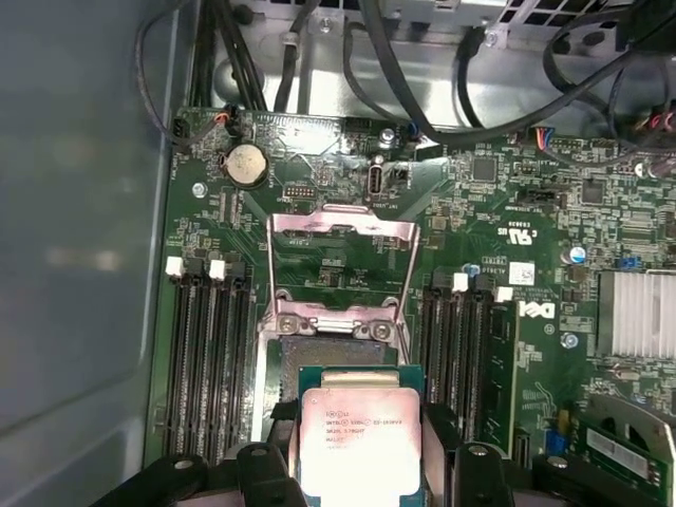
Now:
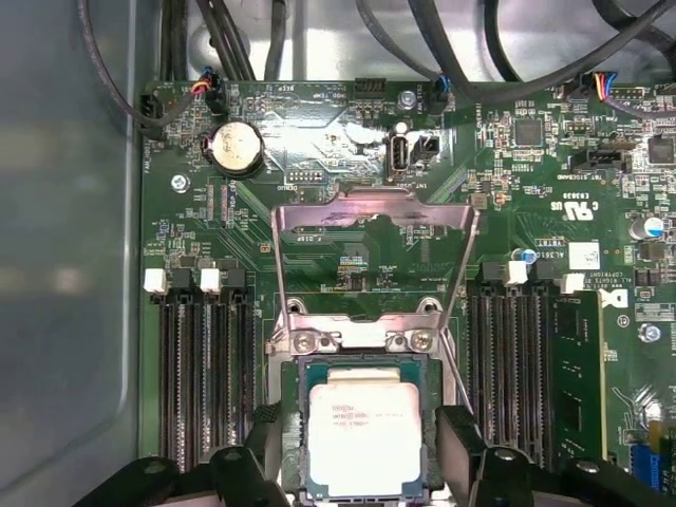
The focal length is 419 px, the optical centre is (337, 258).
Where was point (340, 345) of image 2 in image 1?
[316, 329]
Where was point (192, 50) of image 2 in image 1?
[217, 80]
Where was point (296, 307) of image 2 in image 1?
[284, 296]
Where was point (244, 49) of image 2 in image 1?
[259, 82]
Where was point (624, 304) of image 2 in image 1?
[551, 315]
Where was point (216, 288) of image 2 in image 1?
[221, 276]
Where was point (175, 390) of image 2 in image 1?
[183, 354]
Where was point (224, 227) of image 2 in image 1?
[231, 228]
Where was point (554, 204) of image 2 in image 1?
[500, 229]
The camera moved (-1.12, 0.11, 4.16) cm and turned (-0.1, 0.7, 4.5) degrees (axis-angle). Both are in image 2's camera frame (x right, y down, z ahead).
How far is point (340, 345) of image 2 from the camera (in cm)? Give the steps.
Same point in image 1: (316, 329)
Lens distortion: small
With the camera's turn undone = (316, 329) rotated by (0.1, -0.7, -4.5) degrees = (316, 330)
Disparity in x = 316 - 340 = -24 px
Pixels from centre = 316 - 337 = -21 px
Depth = (focal length * move right - pixels from centre * move ahead) / disparity = (419 * (-1.12) - (-21) * 4.16) / (-24) = (-469.28 - (-87.36)) / (-24) = -381.92 / (-24) = 15.9 cm
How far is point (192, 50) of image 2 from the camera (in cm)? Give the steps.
Same point in image 1: (217, 80)
Lens distortion: small
With the camera's turn undone = (217, 80) rotated by (0.1, -0.7, -4.5) degrees = (198, 89)
Disparity in y = 89 - 50 = 39 px
Pixels from centre = 89 - 258 = -169 px
Depth = (focal length * move down - pixels from centre * move ahead) / disparity = (419 * 0.11 - (-169) * 4.16) / 39 = (46.09 - (-703.04)) / 39 = 749.13 / 39 = 19.2 cm
